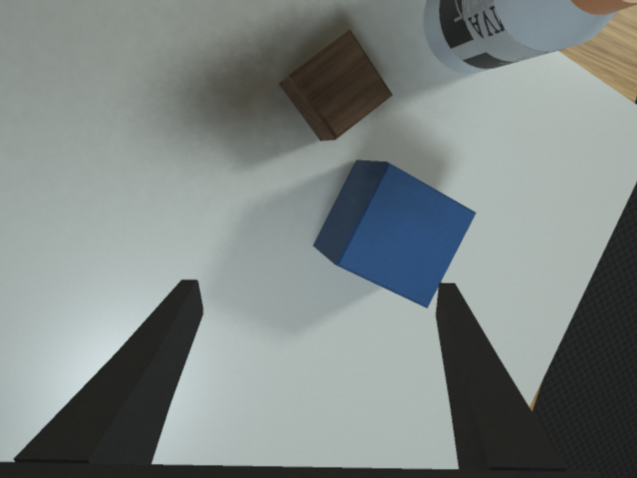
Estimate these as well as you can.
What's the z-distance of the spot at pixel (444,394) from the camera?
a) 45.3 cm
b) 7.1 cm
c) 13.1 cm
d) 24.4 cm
d
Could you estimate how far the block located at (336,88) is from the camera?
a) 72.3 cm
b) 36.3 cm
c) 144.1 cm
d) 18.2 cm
d
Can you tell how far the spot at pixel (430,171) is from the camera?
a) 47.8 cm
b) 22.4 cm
b
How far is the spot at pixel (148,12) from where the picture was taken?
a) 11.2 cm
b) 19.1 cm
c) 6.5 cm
b
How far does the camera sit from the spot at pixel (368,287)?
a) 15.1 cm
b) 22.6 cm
b
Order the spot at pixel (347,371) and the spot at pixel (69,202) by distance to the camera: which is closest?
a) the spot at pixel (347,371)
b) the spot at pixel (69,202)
b
